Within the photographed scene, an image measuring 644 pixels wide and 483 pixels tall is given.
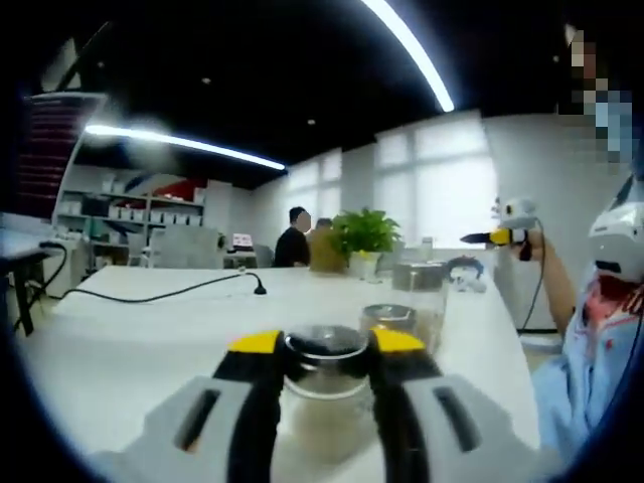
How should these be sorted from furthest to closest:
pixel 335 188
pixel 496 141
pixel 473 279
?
pixel 335 188 > pixel 496 141 > pixel 473 279

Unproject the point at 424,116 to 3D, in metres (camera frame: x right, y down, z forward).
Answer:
(1.391, -1.769, 2.428)

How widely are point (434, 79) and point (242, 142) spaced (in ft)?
11.09

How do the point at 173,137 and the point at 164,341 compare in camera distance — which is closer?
the point at 164,341

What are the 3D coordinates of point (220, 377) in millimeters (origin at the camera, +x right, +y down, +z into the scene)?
(-39, 50, 57)

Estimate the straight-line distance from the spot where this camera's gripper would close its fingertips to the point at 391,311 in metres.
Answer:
0.06

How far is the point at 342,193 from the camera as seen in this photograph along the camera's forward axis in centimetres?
341.6

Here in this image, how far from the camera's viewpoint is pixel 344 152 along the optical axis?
11.248 ft

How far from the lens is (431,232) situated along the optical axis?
7.807 feet

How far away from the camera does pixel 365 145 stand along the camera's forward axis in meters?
3.13

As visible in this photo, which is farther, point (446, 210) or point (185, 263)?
point (446, 210)

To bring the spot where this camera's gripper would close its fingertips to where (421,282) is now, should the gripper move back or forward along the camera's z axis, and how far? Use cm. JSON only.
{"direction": "forward", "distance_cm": 6.3}

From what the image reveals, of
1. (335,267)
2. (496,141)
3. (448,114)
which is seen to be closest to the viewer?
(335,267)

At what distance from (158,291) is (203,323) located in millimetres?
271

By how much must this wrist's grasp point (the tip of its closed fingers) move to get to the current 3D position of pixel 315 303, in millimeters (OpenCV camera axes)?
(-29, 112, 389)

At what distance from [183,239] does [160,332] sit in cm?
133.4

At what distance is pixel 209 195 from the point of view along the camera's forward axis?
4.59 metres

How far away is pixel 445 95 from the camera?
1.66 metres

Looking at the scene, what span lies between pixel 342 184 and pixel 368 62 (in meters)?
2.03

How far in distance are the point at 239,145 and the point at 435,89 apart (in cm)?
345.3

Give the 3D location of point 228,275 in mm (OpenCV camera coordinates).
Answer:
(-454, 167, 881)

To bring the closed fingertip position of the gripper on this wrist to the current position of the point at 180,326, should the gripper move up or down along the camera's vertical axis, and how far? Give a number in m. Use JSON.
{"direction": "down", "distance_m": 0.091}

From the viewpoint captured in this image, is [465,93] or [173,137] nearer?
[465,93]

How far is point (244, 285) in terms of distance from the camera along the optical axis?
67.9 cm

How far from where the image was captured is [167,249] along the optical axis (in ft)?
3.94

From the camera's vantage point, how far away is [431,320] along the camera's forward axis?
18.4 centimetres

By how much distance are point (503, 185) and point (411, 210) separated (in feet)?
4.24
